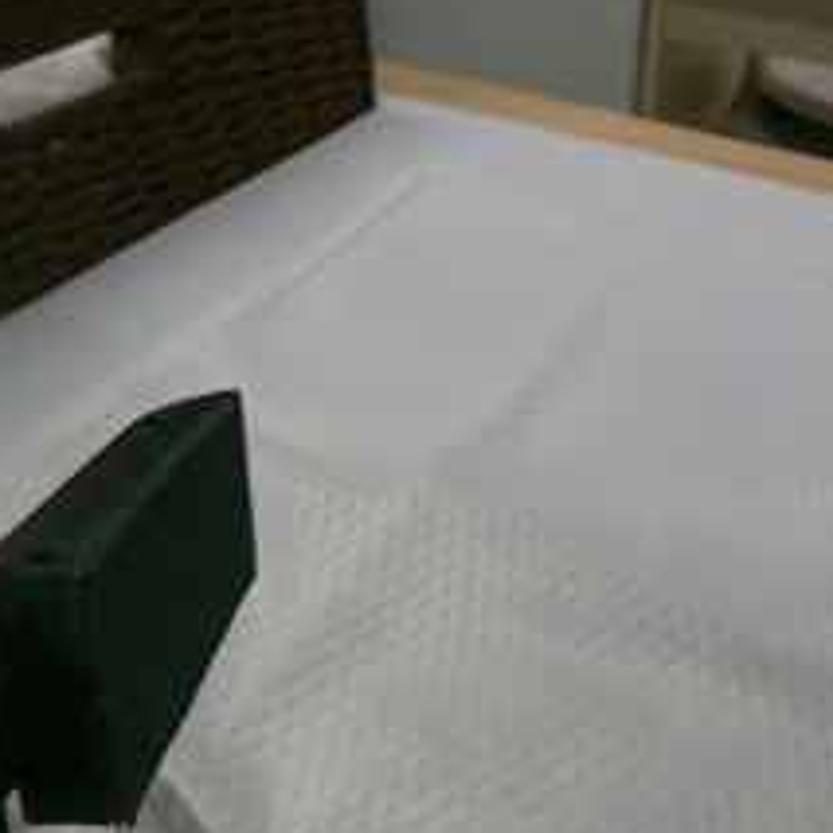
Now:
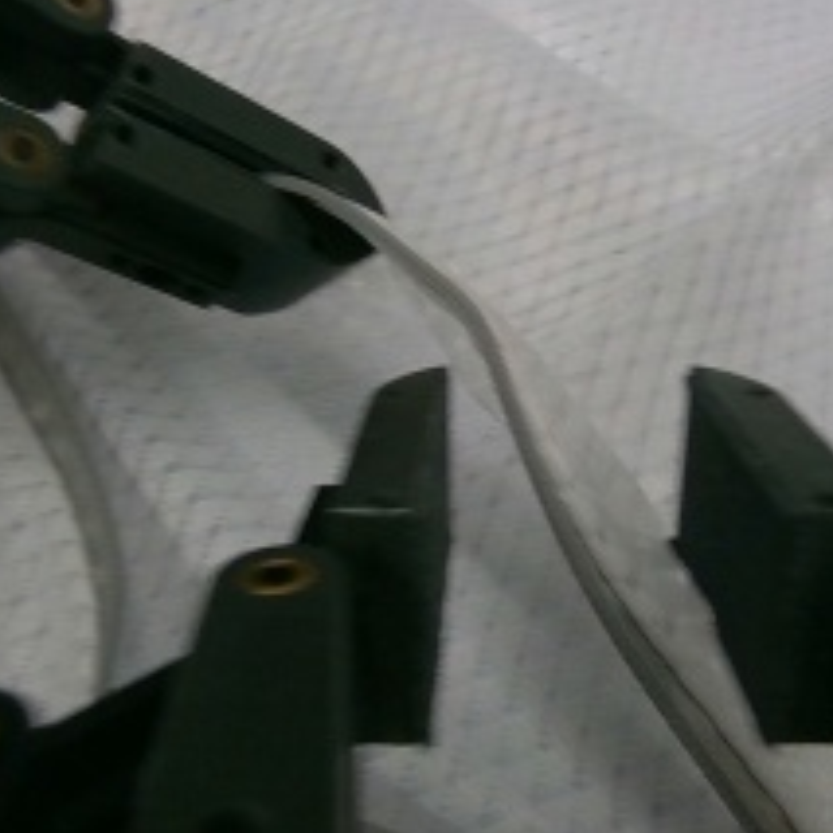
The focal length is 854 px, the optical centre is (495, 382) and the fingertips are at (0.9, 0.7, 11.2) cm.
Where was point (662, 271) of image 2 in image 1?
[346, 592]
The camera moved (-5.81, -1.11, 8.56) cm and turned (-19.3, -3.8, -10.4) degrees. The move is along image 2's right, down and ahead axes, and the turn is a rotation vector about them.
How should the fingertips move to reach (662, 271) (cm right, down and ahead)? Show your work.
In image 1: (346, 592)
Lens distortion: small
Corrected for the turn = (346, 592) rotated by (19.3, 3.8, 10.4) degrees = (398, 277)
Parallax in x = 398 - 662 = -264 px
Pixels from centre = 398 - 495 = -97 px
Depth = (focal length * move right - pixels from centre * move ahead) / parallax = (854 * (-5.81) - (-97) * 8.56) / (-264) = (-4961.74 - (-830.32)) / (-264) = -4131.42 / (-264) = 15.6 cm
Right of the camera = (x - centre x) * depth / focal length = (662 - 495) * 15.6 / 854 = 3.1 cm
Down from the camera = (y - centre y) * depth / focal length = (271 - 382) * 15.6 / 854 = -2.0 cm
Offset = (right, down, depth) - fingertips = (3.1, -2.0, 15.6) - (0.9, 0.7, 11.2) = (2.2, -2.7, 4.4) cm
Between the fingers? no
